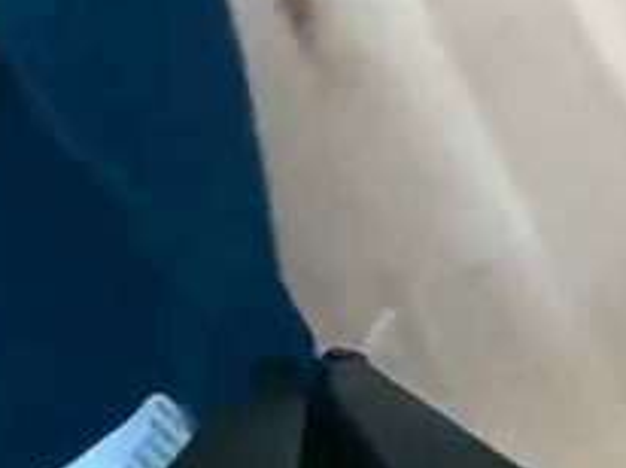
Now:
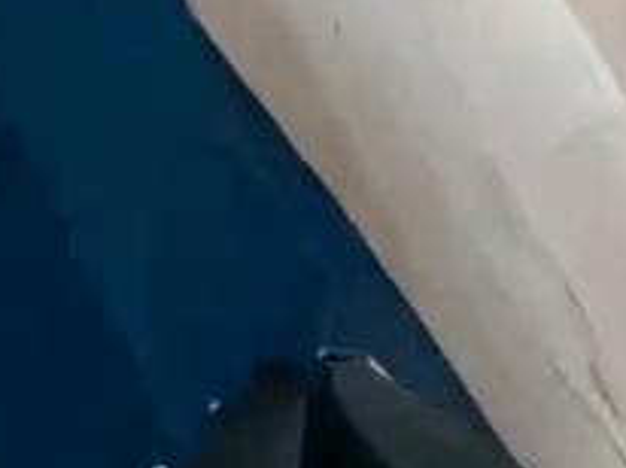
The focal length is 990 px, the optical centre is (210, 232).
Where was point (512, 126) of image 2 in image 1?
[418, 248]
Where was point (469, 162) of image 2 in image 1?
[374, 282]
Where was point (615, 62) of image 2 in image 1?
[522, 191]
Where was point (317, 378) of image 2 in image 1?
on the gripper
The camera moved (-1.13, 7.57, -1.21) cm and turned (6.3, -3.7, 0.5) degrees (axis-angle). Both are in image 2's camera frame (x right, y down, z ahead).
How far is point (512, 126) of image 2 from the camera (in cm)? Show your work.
Match in image 1: (418, 248)
Lens distortion: small
Corrected for the turn = (418, 248) rotated by (-6.3, 3.7, -0.5) degrees = (488, 357)
Shift in y = 357 − 126 = 231 px
Pixels from centre = 357 − 232 = 125 px
Depth = (focal length × move down − pixels from centre × move ahead) / shift = (990 × 7.57 − 125 × (-1.21)) / 231 = (7494.3 − (-151.25)) / 231 = 7645.55 / 231 = 33.1 cm
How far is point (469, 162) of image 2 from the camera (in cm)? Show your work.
Match in image 1: (374, 282)
Lens distortion: small
Corrected for the turn = (374, 282) rotated by (-6.3, 3.7, -0.5) degrees = (444, 392)
Shift in y = 392 − 162 = 230 px
Pixels from centre = 392 − 232 = 160 px
Depth = (focal length × move down − pixels from centre × move ahead) / shift = (990 × 7.57 − 160 × (-1.21)) / 230 = (7494.3 − (-193.6)) / 230 = 7687.9 / 230 = 33.4 cm
